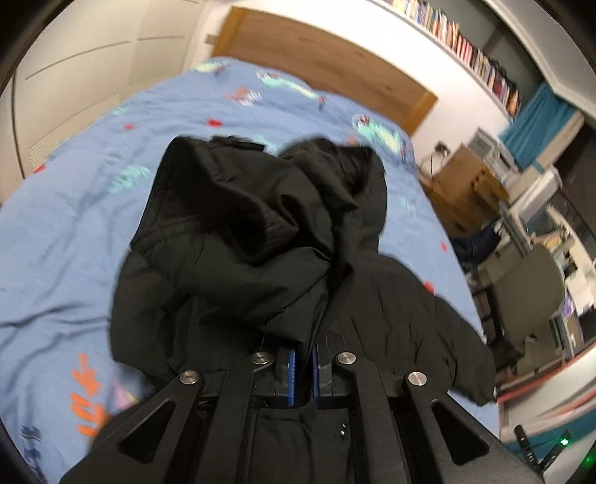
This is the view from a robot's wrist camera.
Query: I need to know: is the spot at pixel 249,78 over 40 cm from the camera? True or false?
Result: True
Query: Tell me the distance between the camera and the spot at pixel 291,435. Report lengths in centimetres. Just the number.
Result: 19.1
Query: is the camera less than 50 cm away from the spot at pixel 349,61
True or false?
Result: False
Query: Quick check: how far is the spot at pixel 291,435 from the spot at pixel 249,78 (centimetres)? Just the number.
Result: 125.7
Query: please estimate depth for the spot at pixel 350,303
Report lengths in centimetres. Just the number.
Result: 36.1
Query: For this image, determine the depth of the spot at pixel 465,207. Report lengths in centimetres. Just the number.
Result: 148.4
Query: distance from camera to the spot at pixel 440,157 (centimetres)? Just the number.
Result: 159.3
